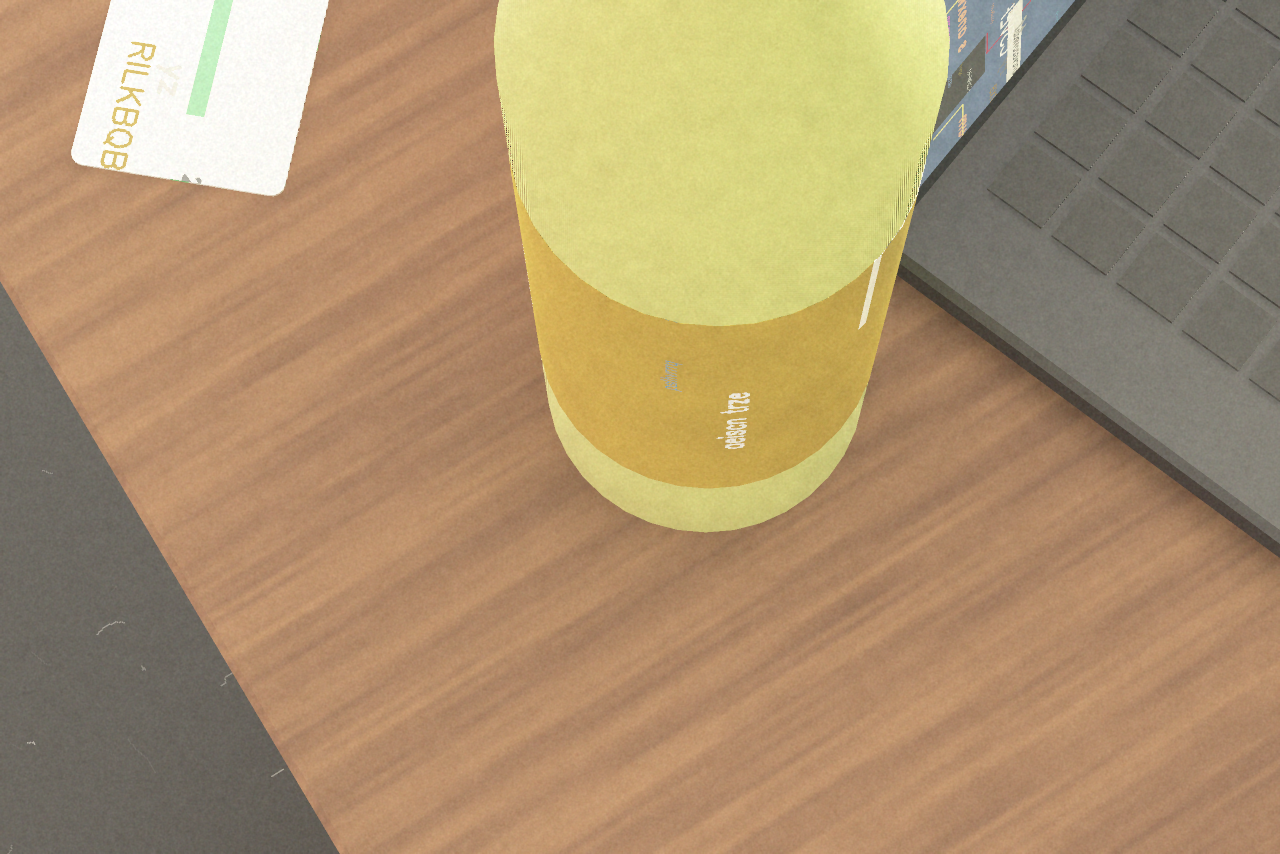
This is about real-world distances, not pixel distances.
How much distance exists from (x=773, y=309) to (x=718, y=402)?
5.2 cm

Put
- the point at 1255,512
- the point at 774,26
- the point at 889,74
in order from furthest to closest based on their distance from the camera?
the point at 1255,512 > the point at 889,74 > the point at 774,26

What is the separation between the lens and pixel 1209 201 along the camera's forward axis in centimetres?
58.2

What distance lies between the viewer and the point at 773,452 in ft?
1.70

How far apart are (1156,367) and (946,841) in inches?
4.76

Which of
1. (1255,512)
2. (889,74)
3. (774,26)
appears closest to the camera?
(774,26)

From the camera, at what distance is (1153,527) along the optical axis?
57.4 cm

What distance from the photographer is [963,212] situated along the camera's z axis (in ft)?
1.91

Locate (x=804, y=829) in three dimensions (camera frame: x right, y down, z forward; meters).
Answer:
(0.037, 0.091, 0.555)

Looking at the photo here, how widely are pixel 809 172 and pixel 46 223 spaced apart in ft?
0.90

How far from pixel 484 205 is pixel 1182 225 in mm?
168

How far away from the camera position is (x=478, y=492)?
1.896 feet

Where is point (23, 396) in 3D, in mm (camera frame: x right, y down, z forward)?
(-374, -19, 1483)

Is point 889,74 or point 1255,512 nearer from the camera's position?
point 889,74

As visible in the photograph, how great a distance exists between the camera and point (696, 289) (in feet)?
1.36

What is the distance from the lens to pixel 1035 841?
1.815 ft

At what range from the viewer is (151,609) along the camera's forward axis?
1.45 m

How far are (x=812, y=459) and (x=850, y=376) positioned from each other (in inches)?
1.83

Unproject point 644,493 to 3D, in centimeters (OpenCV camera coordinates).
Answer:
(0.1, 1.5, 55.2)

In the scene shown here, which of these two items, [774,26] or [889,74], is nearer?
[774,26]

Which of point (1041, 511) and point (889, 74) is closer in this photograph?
point (889, 74)

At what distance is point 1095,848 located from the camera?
0.55m

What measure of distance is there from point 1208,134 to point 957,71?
3.00 inches
